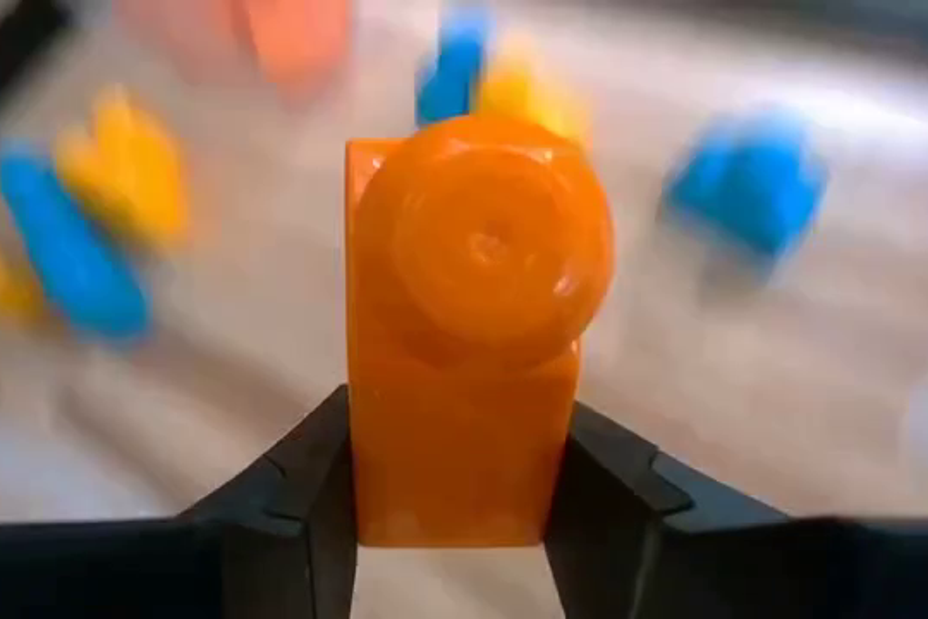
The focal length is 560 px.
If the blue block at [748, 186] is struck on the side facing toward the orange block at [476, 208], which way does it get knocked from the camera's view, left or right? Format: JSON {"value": "right"}
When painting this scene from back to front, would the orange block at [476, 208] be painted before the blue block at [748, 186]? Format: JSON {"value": "no"}
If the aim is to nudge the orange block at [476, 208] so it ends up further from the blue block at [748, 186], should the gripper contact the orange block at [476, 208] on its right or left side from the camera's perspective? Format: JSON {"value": "right"}
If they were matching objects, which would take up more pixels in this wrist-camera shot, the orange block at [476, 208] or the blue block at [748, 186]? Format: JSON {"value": "the orange block"}
